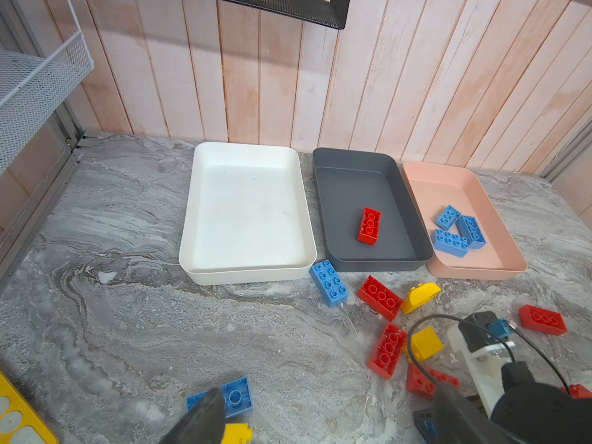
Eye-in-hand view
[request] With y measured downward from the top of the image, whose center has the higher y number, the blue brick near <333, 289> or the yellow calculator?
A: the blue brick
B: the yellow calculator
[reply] B
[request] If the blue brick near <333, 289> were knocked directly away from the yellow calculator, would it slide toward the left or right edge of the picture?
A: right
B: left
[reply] A
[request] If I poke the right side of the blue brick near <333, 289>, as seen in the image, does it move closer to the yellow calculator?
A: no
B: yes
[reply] B
